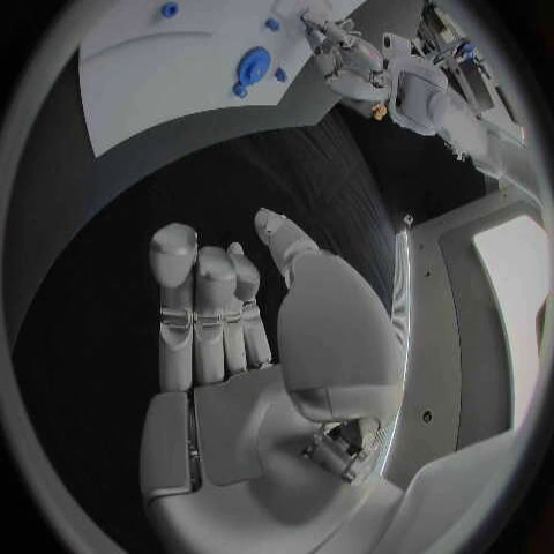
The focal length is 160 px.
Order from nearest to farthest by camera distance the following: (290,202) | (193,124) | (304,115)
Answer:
(193,124) → (304,115) → (290,202)

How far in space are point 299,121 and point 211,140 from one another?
1.293ft

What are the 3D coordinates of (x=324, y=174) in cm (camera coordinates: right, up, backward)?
(43.5, 67.2, -113.8)

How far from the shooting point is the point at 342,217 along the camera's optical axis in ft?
3.843

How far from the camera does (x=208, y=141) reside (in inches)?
10.61

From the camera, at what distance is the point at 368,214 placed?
155.0 centimetres

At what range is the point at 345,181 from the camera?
134.5 centimetres

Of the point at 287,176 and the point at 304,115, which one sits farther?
the point at 287,176

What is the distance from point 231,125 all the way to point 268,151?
658 mm

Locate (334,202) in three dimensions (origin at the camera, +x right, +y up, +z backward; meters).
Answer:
(0.498, 0.477, -1.141)

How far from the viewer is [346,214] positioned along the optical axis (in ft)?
4.028

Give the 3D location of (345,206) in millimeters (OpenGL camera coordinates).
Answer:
(655, 503, -1244)

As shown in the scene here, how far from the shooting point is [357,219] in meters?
1.333

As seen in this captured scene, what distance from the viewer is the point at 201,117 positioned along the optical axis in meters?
0.198

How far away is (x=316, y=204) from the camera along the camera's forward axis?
3.293ft

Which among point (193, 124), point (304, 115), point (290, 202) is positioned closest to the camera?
point (193, 124)

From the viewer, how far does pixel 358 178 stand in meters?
1.574

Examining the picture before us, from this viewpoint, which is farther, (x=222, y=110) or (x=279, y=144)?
(x=279, y=144)

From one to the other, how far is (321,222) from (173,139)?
37.74 inches

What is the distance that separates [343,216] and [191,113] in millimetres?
1258

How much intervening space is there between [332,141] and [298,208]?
1098 millimetres

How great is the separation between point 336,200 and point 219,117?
1164mm

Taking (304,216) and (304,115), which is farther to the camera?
(304,216)
